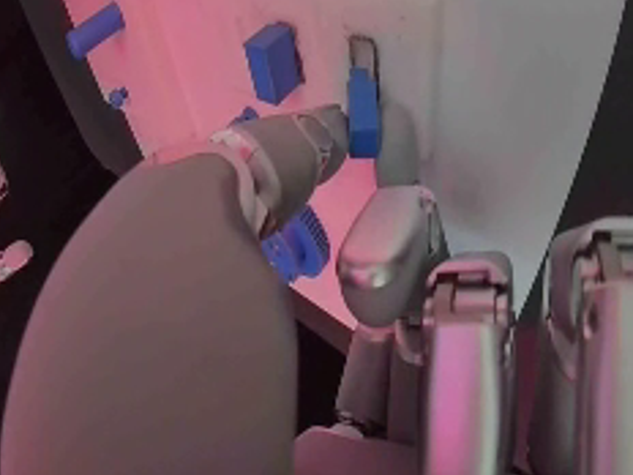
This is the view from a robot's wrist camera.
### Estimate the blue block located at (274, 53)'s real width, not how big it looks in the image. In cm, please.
1.9 centimetres.

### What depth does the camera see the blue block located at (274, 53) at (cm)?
12.8 centimetres.

